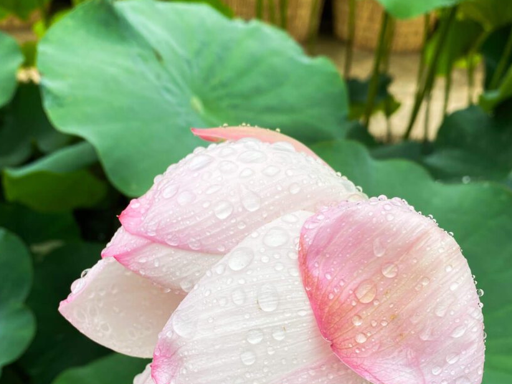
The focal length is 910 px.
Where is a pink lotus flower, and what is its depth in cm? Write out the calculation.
Position in the image: (273, 320)
Opposite edges: (96, 340), (465, 260)
Size in the image = √((465 − 96)² + (340 − 260)²) = 378 px
Physical size ≈ 14.1 cm
Depth = focal length × physical size / size in the image = 910 × 14.1 / 378 = 33.9 cm
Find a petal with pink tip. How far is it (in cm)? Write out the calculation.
Position in the image: (231, 193)
Opposite edges: (121, 220), (332, 170)
Size in the image = √((332 − 121)² + (220 − 170)²) = 217 px
Physical size ≈ 8.5 cm
Depth = focal length × physical size / size in the image = 910 × 8.5 / 217 = 35.6 cm
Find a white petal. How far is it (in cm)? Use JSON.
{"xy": [240, 328], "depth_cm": 33.4}
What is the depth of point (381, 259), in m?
0.339
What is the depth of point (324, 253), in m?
0.339
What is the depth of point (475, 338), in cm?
33.3
